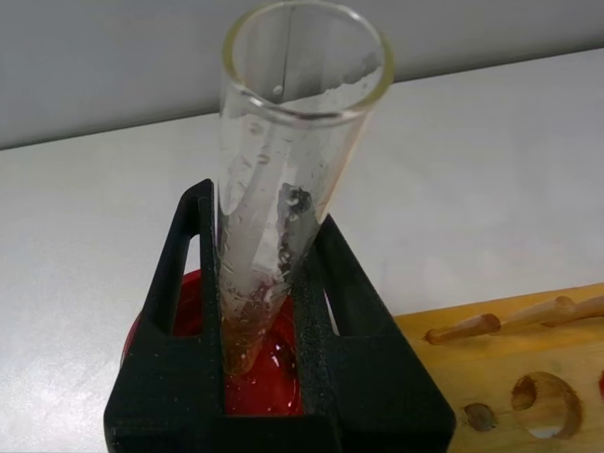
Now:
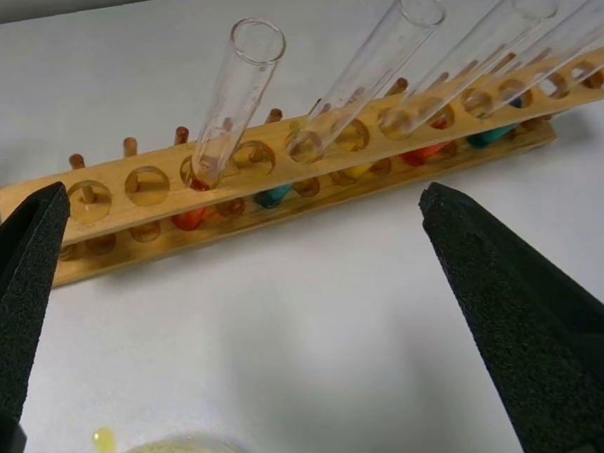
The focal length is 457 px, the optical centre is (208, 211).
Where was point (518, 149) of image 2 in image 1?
out of view
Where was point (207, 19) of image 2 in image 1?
[553, 94]
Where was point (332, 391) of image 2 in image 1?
out of view
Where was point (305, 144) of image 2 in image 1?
out of view
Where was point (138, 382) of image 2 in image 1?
out of view
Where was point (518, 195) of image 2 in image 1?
out of view
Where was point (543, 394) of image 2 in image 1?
on the gripper
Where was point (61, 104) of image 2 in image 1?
[376, 200]
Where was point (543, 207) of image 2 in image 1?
out of view
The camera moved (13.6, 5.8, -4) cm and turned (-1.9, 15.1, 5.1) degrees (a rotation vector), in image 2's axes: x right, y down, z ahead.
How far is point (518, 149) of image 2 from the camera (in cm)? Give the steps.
In image 1: out of view, so can't triangulate
Estimated depth ≈ 35.9 cm
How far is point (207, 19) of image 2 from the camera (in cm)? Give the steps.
In image 1: (553, 94)
Lens distortion: small
With the camera's turn undone = (553, 94) rotated by (1.9, -15.1, -5.1) degrees = (384, 74)
Disparity in x = 384 − 207 = 177 px
Pixels from centre = 384 − 208 = 176 px
Depth = (focal length × move right − pixels from centre × move ahead) / disparity = (457 × 13.6 − 176 × (-4)) / 177 = (6215.2 − (-704)) / 177 = 6919.2 / 177 = 39.1 cm
